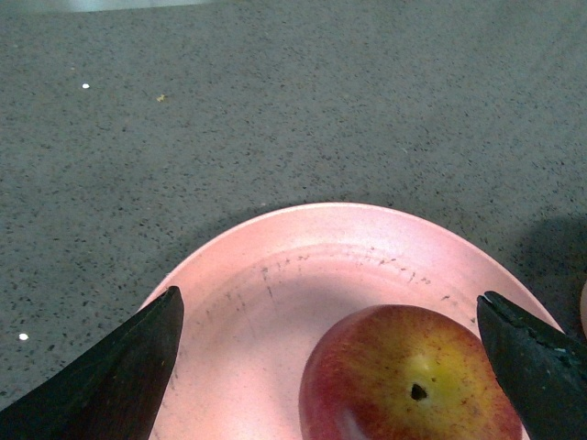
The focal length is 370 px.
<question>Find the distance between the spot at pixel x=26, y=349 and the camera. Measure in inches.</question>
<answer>7.0 inches.</answer>
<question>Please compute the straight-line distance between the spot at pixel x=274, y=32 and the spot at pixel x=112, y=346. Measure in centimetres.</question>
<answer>33.2 centimetres.</answer>
